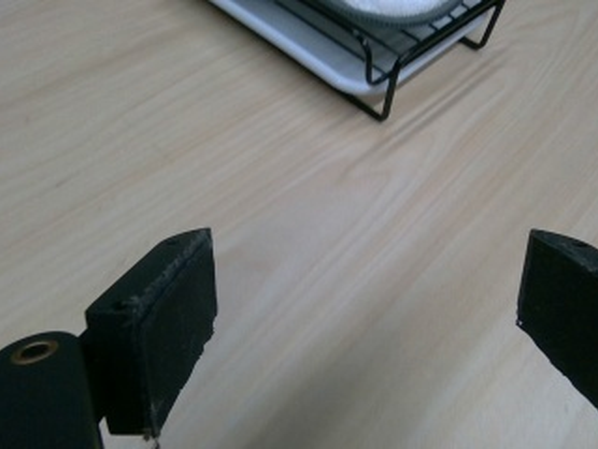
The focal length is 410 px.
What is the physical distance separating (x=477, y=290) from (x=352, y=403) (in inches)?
2.97

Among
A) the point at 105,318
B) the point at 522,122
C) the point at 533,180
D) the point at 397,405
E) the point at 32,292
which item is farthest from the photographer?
the point at 522,122

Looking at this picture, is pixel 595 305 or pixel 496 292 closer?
pixel 595 305

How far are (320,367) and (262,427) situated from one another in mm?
30

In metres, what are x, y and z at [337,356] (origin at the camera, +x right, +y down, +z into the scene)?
(0.016, 0.053, 0.163)

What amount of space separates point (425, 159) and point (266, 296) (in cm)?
11.4

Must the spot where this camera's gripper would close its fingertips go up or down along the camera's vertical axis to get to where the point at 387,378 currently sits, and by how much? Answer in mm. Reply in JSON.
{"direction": "down", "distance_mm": 55}

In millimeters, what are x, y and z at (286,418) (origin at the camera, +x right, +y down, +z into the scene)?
(-4, 72, 151)

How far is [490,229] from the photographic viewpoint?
0.20 meters

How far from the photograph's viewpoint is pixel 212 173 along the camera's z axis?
21.1 cm

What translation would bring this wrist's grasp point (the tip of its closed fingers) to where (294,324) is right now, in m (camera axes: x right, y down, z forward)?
(-0.021, 0.035, 0.058)

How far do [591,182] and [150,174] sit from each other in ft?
0.78

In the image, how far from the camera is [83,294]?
0.577 ft

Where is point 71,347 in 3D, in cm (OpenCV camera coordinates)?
(-3.4, 1.9, 6.4)

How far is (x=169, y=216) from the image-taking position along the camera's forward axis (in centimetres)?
19.7

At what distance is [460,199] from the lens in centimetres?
20.4

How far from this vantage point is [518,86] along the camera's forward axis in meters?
0.25

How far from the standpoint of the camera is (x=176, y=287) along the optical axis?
77 mm

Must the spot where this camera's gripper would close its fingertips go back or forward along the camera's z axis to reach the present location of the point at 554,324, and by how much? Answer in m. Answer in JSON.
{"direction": "back", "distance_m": 0.031}

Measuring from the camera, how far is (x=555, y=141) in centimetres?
22.7

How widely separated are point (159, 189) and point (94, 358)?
0.15m

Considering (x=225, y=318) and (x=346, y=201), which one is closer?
(x=225, y=318)

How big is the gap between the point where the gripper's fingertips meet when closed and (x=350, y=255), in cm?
7.6

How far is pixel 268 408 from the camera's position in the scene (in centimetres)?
15.3

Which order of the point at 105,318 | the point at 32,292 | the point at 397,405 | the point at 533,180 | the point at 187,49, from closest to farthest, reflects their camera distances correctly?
the point at 105,318
the point at 397,405
the point at 32,292
the point at 533,180
the point at 187,49

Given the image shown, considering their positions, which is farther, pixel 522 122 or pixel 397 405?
pixel 522 122

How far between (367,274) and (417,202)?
0.05m
